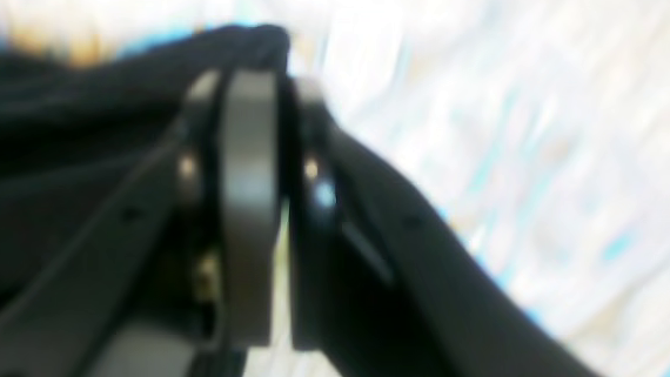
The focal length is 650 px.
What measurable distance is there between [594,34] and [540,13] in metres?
0.021

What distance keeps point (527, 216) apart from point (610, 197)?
29 mm

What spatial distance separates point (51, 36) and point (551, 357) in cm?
23.5

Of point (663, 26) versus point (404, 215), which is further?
point (663, 26)

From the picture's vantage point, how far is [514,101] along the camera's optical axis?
240 mm

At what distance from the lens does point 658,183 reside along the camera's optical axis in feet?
0.773

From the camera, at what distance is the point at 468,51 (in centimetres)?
24.3

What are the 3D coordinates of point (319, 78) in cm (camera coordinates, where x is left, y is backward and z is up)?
(0.7, -24.1, 4.2)

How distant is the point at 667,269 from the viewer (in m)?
0.230

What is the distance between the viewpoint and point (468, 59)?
9.56 inches

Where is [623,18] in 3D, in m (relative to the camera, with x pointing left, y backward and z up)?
(-0.105, -0.247, 0.063)

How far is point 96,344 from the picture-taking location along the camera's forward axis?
6.2 cm

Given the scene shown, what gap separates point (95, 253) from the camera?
7.6 cm

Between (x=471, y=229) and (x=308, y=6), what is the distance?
103mm

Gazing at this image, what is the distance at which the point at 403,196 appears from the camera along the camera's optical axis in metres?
0.088

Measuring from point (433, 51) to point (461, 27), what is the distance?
1.4 centimetres

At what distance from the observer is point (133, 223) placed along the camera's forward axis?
0.081 meters

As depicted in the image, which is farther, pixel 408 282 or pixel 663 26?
pixel 663 26

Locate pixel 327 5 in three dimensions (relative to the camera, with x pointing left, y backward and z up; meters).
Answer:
(0.004, -0.246, 0.071)

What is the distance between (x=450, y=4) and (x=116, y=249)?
20.0 cm
